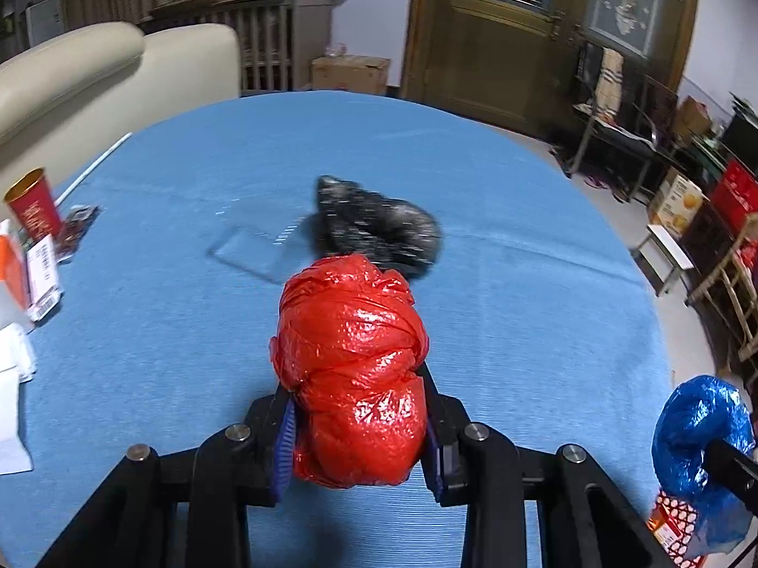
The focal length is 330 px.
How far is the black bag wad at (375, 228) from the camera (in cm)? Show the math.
Real size ≈ 10.3 cm
Edges: (319, 211), (439, 248)
Size in the image = √((439 - 319)² + (248 - 211)²) = 126 px
Distance = focal length · real size / size in the image = 330 · 10.3 / 126 = 27.0 cm
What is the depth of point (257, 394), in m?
0.203
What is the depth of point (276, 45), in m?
1.577
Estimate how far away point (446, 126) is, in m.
0.519
